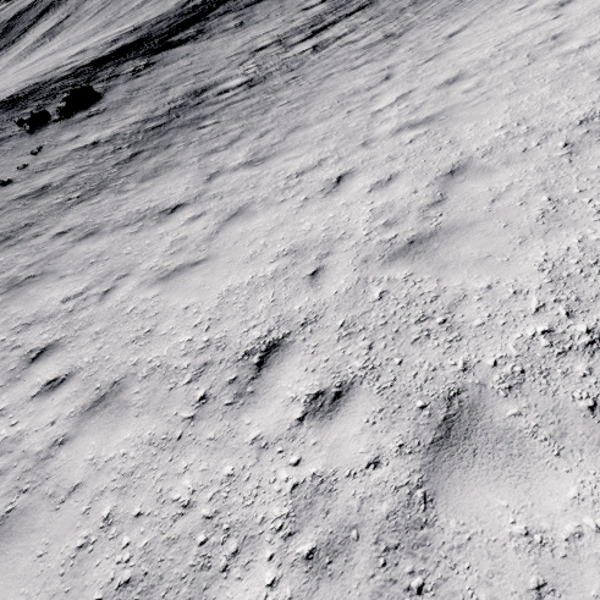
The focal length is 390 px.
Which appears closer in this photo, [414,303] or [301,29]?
[414,303]

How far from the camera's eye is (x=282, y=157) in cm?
928

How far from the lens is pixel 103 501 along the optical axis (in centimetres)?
394

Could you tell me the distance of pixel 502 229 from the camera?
4665 mm

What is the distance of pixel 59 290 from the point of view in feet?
25.5

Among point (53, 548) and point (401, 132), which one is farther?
point (401, 132)

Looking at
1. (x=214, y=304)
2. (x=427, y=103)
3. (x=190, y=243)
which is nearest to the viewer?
(x=214, y=304)

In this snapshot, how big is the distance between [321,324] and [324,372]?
0.71m

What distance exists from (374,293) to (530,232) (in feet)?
6.25

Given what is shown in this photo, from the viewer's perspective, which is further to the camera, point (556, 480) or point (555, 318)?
point (555, 318)

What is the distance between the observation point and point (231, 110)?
13.9 metres

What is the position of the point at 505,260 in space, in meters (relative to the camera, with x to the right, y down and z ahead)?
(2.26, -0.44, 4.29)

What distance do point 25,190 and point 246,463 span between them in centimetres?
1481

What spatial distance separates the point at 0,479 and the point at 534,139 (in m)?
8.36

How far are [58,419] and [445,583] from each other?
4.68m

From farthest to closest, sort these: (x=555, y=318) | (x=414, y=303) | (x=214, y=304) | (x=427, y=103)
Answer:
1. (x=427, y=103)
2. (x=214, y=304)
3. (x=414, y=303)
4. (x=555, y=318)

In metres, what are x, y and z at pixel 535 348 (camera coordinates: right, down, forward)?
(2.05, 0.41, 3.42)

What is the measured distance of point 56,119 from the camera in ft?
64.0

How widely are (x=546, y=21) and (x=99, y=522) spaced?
42.3ft

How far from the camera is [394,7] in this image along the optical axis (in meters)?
15.8

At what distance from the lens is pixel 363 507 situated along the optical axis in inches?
120

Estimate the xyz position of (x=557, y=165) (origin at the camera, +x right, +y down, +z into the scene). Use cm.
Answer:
(345, -181, 513)

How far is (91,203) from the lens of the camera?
11043 millimetres
